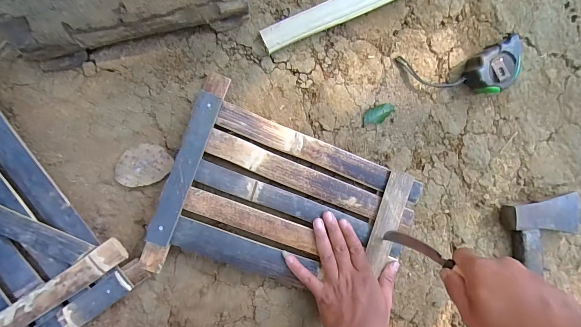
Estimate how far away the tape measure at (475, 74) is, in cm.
48.0
